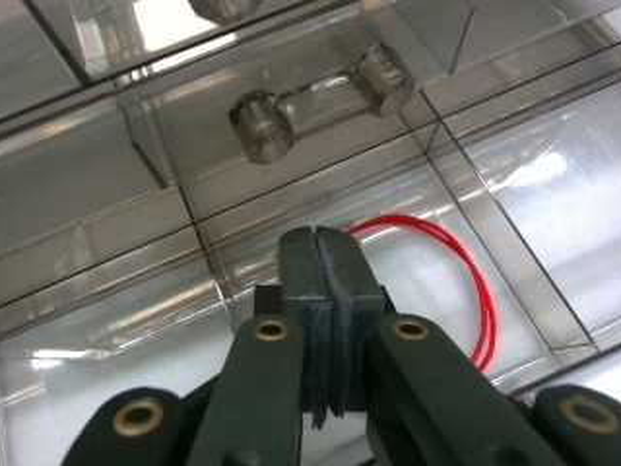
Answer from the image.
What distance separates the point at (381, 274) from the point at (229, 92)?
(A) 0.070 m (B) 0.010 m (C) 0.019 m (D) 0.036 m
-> A
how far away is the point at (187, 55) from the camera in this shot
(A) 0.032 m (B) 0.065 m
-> B
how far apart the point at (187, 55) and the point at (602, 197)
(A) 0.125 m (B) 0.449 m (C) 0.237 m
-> A
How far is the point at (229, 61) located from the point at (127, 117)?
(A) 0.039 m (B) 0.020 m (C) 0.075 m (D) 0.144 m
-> B
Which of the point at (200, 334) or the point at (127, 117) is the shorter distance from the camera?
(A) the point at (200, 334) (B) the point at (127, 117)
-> B
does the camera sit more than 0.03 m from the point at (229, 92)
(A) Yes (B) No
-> A
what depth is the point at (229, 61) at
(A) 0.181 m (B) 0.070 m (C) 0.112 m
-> B
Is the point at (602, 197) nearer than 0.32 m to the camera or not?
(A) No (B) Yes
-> B
